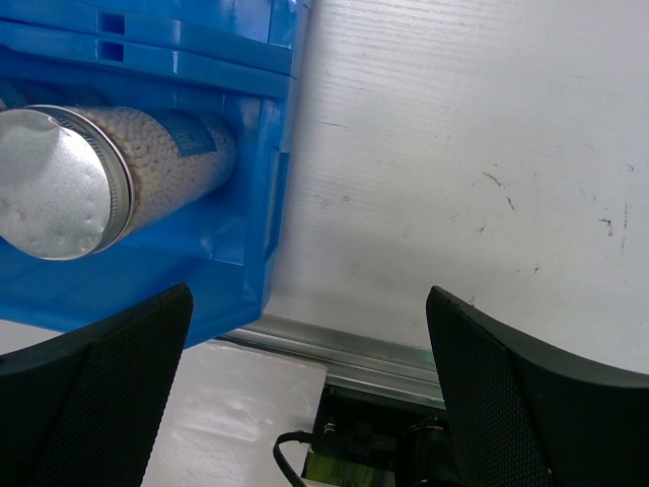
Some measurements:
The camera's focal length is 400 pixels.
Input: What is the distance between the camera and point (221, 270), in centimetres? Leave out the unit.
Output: 29.9
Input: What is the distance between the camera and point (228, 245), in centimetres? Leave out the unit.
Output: 30.8
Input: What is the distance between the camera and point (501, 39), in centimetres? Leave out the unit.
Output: 24.6
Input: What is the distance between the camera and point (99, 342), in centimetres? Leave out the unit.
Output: 8.9
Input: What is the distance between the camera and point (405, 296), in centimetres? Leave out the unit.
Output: 30.8
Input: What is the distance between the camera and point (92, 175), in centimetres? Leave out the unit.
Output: 14.2
